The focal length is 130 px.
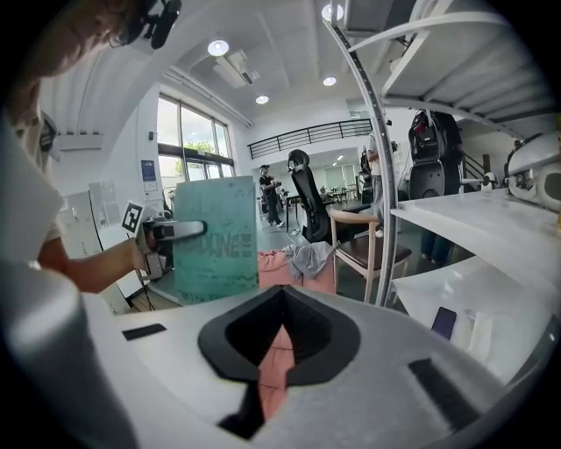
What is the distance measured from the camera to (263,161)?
20.248 ft

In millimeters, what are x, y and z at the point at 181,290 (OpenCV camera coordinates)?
(-198, 138, 209)

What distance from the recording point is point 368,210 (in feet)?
3.15

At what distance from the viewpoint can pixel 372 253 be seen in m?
0.53

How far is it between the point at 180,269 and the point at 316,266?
19.79 inches

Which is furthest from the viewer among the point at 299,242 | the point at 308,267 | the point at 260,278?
the point at 299,242

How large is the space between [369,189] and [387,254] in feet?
5.71

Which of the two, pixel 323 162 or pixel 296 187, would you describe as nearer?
pixel 296 187

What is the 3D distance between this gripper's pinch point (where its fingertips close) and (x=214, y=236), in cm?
16.5

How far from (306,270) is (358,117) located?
700.0 centimetres

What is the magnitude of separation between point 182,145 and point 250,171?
11.205ft

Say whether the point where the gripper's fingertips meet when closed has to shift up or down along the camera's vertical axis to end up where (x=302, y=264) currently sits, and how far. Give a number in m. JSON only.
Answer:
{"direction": "down", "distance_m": 0.145}

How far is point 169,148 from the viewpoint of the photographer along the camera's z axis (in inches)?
104.51

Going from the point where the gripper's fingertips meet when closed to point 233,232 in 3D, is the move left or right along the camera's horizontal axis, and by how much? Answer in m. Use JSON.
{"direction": "left", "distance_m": 0.078}

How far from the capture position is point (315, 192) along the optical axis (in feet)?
3.16

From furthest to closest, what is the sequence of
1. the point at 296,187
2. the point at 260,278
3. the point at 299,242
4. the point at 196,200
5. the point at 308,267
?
the point at 299,242, the point at 296,187, the point at 260,278, the point at 308,267, the point at 196,200

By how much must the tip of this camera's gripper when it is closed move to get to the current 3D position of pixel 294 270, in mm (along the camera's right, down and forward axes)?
(68, 193, 528)

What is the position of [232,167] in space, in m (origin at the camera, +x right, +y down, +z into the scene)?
(-2.191, -2.419, 5.474)

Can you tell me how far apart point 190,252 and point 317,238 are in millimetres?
962

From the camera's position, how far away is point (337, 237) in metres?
1.07

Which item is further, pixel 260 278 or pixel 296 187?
pixel 296 187

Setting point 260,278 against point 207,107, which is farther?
point 207,107

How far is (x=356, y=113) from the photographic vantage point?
14.543 ft

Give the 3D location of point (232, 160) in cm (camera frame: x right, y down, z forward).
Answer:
(-220.0, -270.4, 544.1)

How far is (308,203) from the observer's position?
128.4cm

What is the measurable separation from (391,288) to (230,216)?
74.1 cm

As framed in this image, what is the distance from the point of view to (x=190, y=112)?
3260mm
